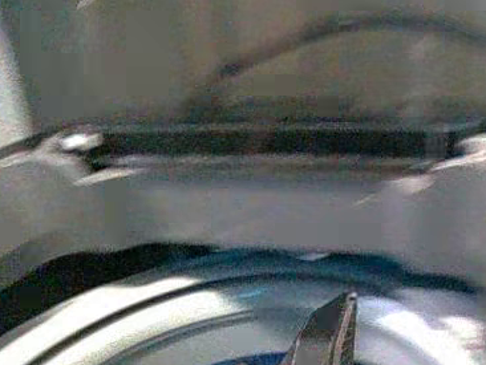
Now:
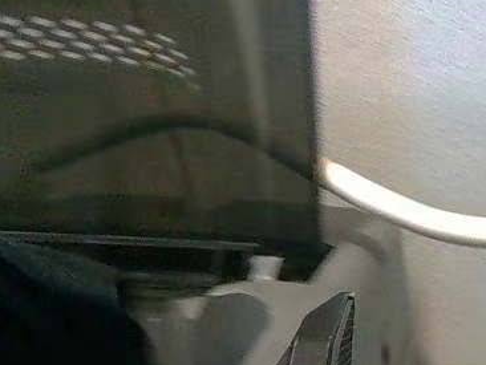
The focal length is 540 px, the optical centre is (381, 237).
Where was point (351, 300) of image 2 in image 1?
on the gripper
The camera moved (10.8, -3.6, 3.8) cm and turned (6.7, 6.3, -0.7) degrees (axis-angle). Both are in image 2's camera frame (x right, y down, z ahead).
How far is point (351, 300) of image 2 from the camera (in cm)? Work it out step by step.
Match in image 1: it moves with the camera, so can't triangulate
Depth ≈ 10.5 cm
